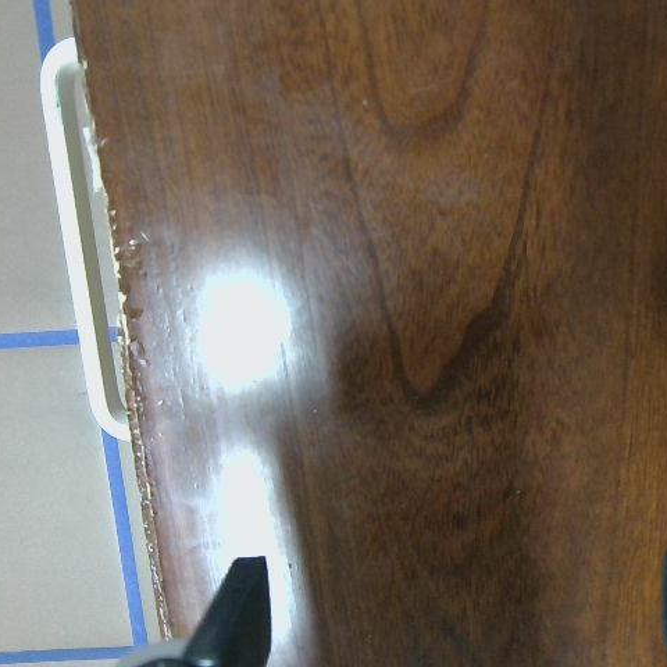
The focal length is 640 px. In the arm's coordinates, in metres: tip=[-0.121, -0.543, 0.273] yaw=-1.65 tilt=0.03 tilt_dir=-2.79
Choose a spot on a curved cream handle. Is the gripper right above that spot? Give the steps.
Curved cream handle: pixel (60, 72)
Spot straight below the gripper: (444, 470)
Gap right in the picture ≈ -0.148 m
Gap up in the picture ≈ 0.150 m
Picture right, in the arm's axes = (cos(yaw), sin(yaw)) = (cos(-1.65), sin(-1.65)) = (-0.079, -0.997)
Picture up, in the arm's axes = (-sin(yaw), cos(yaw)) = (0.997, -0.079)
Move = gap right × picture right + gap up × picture up = -0.148 × (-0.079, -0.997) + 0.150 × (0.997, -0.079) = (0.161, 0.136) m
Target = tip + move = (-0.121, -0.543) + (0.161, 0.136) = (0.040, -0.407) m
Length of the move = √(0.161² + 0.136²) = 0.211 m
Lined up (within 0.02 m)? 0.211 ≥ 0.02, so no
